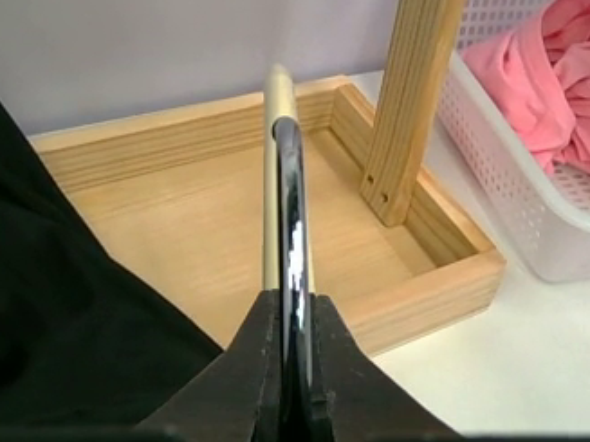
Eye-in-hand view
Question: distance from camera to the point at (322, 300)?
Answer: 14.1 centimeters

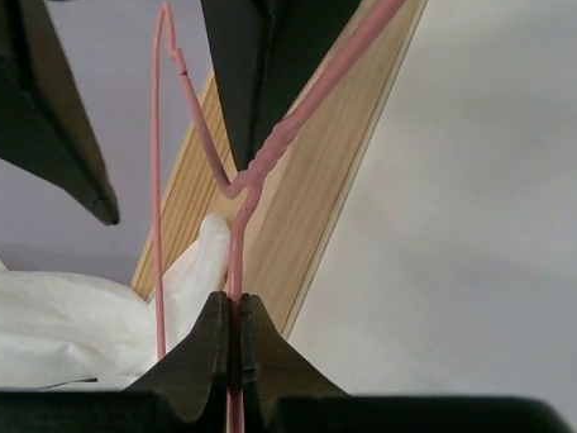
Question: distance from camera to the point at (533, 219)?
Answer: 21.8 centimeters

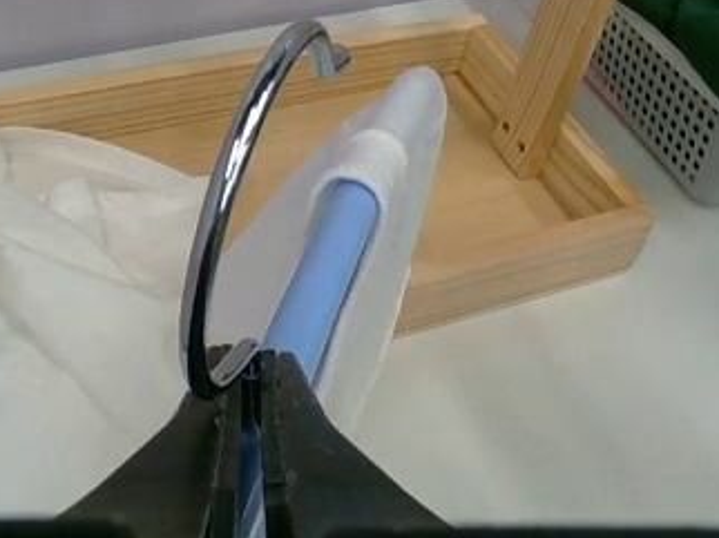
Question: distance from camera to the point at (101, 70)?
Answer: 67.5 centimeters

